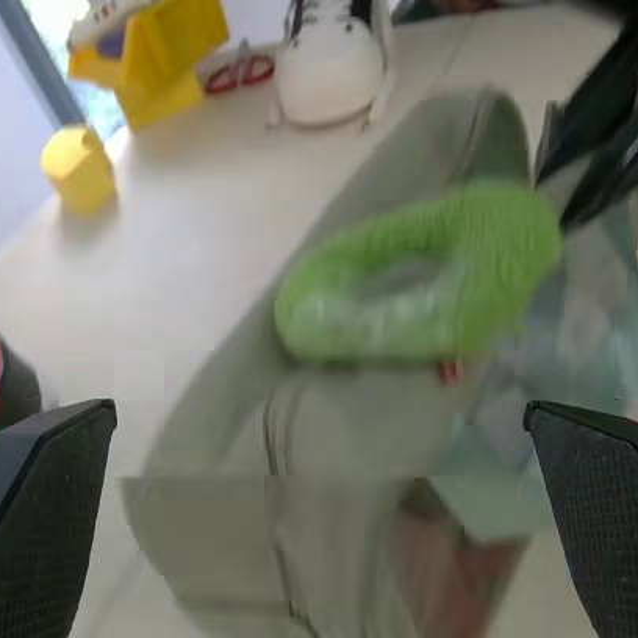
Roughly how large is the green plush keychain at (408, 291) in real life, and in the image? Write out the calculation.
Real size ≈ 7.5 cm
Endpoints: (280, 337), (561, 237)
Size in the image = √((561 − 280)² + (337 − 237)²) = 298 px
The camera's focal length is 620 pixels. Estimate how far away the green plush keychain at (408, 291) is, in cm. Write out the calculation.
Distance from the camera = focal length × real size ÷ size in the image = 620 × 7.5 ÷ 298 = 15.6 cm
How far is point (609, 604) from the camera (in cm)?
7.9
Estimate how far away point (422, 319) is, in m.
0.15
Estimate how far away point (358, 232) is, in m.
0.17
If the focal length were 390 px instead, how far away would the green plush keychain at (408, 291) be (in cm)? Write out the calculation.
Distance from the camera = focal length × real size ÷ size in the image = 390 × 7.5 ÷ 298 = 9.8 cm
